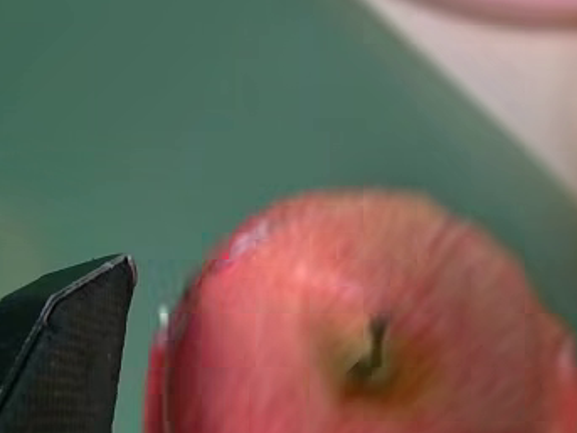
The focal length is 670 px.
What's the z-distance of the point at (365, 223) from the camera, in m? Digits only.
0.114

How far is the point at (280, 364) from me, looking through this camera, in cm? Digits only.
10.0

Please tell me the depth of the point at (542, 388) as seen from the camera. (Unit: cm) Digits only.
9.8

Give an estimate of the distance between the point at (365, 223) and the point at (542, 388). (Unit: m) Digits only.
0.038

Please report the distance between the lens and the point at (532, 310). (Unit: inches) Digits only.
4.2

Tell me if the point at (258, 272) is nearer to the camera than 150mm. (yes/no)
yes

